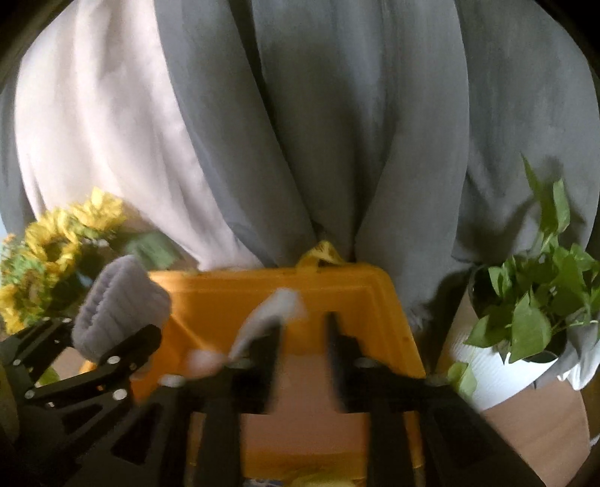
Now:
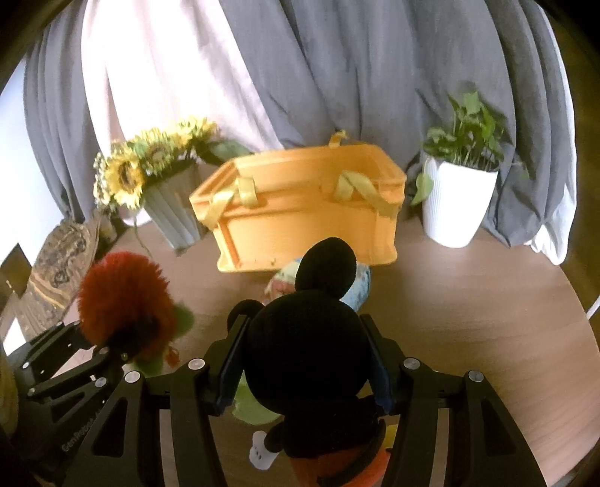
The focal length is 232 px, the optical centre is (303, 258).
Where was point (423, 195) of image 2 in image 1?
hidden
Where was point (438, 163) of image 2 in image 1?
[497, 351]
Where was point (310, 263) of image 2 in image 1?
moved
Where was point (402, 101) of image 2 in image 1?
[449, 189]
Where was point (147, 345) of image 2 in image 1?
on the gripper
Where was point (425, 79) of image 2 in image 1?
[474, 135]
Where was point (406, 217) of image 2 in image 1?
hidden
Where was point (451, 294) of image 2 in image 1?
out of view
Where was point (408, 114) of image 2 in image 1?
[451, 211]
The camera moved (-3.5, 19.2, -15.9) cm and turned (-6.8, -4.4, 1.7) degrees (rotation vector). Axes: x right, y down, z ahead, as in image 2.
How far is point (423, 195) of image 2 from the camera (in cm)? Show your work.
Match in image 1: hidden, so can't triangulate
Depth by eye ~ 29.0 cm
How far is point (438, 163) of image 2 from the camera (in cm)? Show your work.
Match in image 1: (497, 351)
Lens distortion: too large to triangulate
Depth by eye ~ 27.6 cm
